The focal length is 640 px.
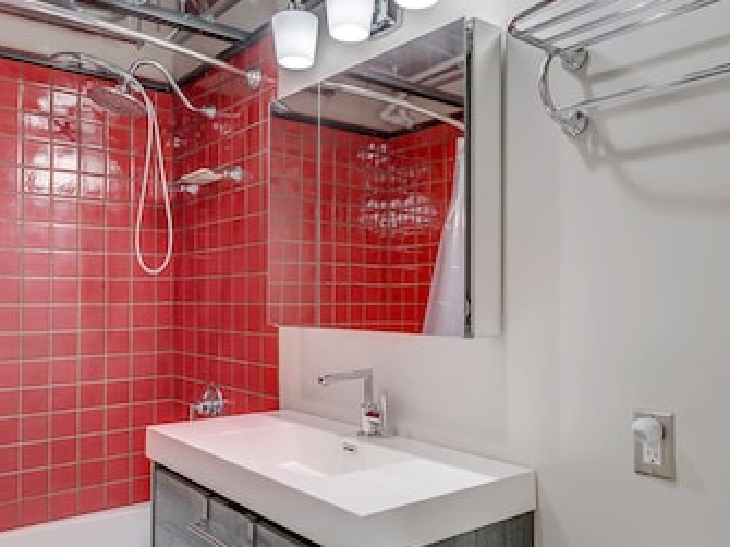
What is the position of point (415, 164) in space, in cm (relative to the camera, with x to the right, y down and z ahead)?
(13, -28, 167)

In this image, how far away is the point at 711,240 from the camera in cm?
116

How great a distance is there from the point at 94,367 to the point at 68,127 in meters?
0.97

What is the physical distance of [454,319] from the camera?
1.53 metres

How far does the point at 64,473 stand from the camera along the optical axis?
251 cm

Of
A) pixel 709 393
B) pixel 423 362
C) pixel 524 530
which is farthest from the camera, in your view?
pixel 423 362

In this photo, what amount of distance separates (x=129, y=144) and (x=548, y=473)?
2122 mm

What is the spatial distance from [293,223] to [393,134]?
507 millimetres

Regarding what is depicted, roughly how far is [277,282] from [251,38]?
922 millimetres

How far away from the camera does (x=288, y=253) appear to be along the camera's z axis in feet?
6.84

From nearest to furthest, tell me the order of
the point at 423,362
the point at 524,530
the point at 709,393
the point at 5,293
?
the point at 709,393
the point at 524,530
the point at 423,362
the point at 5,293

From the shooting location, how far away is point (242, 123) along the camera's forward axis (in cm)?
238

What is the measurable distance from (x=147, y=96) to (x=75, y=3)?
44 centimetres

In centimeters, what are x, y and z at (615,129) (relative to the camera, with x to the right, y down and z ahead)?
(50, -29, 129)

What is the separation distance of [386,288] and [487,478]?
58 centimetres

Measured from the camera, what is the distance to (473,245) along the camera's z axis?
1.50 metres

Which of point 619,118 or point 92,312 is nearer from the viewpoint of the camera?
point 619,118

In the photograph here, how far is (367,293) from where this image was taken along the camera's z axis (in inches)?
71.8

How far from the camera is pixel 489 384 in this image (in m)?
1.56

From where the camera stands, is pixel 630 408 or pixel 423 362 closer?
pixel 630 408

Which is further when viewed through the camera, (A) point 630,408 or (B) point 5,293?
(B) point 5,293

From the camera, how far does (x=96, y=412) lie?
2.59 metres

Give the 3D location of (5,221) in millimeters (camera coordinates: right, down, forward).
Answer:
(-1362, -199, 2372)
